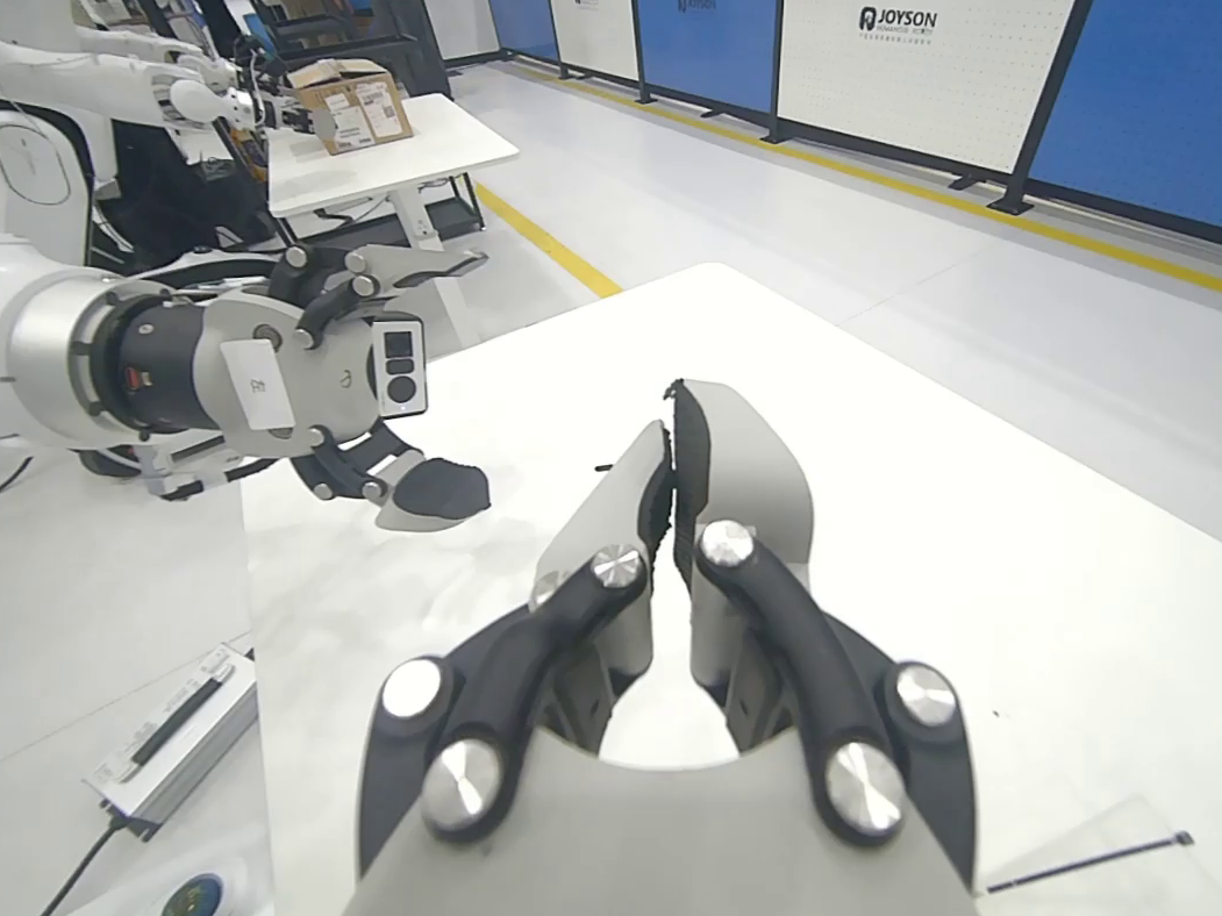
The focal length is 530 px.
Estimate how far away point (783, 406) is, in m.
0.492
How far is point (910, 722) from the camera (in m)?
0.066
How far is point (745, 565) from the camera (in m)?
0.082
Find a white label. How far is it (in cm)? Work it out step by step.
Location: (251, 364)
Opposite edges: (243, 340), (273, 428)
Span in the image = √((273 − 243)² + (428 − 340)²) = 93 px
Real span ≈ 3.9 cm
Distance = focal length × real span ÷ span in the image = 530 × 3.9 ÷ 93 = 22.2 cm
